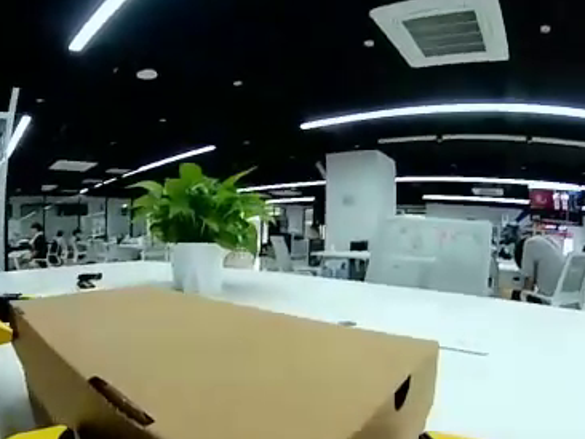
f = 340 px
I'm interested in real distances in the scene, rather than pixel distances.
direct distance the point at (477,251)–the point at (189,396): 3.8 feet
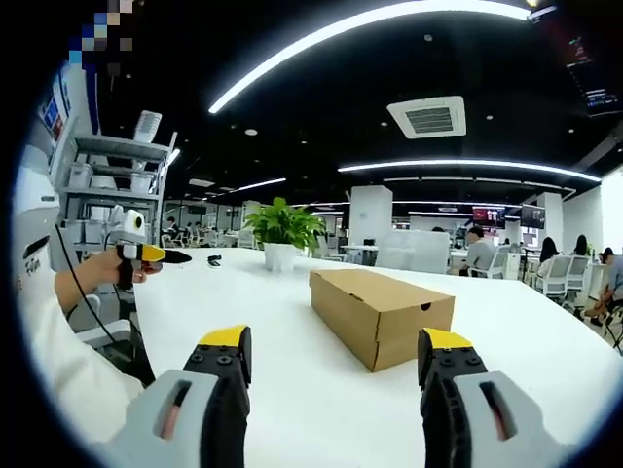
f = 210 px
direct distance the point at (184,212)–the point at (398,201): 20.5 feet
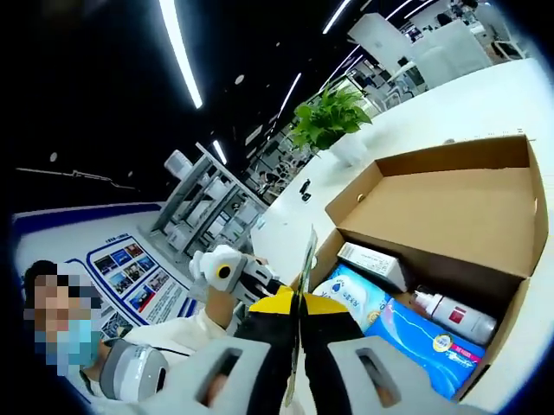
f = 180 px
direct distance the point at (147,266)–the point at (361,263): 7.1 feet
